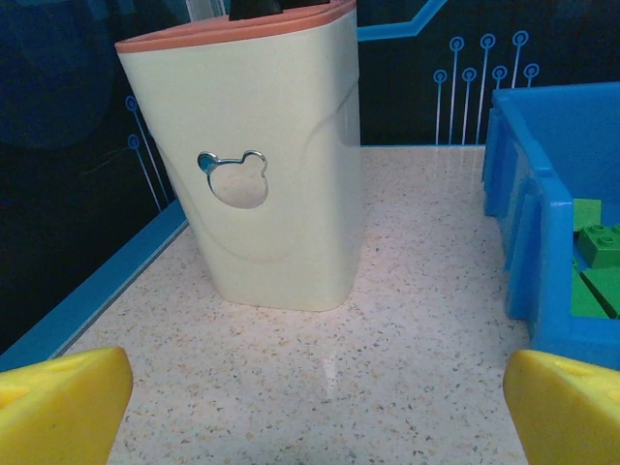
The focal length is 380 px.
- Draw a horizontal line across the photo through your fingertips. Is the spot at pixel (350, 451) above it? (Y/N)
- N.
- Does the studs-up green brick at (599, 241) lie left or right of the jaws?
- To reach the studs-up green brick at (599, 241), the hand has to go right.
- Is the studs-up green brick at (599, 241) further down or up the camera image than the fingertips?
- The studs-up green brick at (599, 241) is further up in the camera image.
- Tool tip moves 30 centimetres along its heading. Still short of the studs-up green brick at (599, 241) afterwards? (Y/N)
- N
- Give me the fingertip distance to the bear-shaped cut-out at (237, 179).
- From the fingertips, the distance to the bear-shaped cut-out at (237, 179) comes to 16.7 centimetres.
